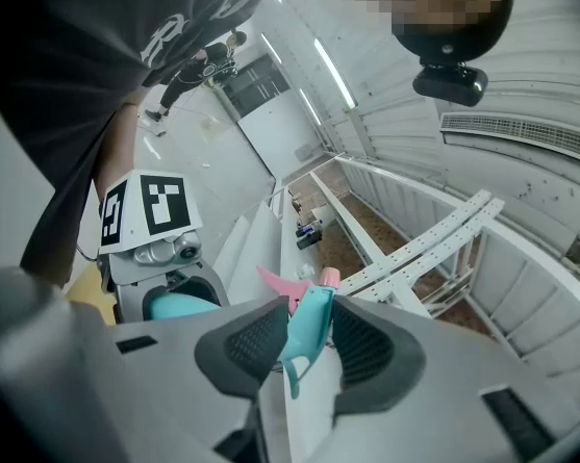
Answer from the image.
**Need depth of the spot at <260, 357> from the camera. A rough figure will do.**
Roughly 8 centimeters.

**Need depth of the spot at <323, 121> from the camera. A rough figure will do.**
Roughly 415 centimeters.

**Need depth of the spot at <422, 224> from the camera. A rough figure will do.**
Roughly 81 centimeters.

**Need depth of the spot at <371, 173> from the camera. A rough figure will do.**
Roughly 117 centimeters.

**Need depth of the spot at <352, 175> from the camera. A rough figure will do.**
Roughly 182 centimeters.

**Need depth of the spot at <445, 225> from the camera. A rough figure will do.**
Roughly 42 centimeters.

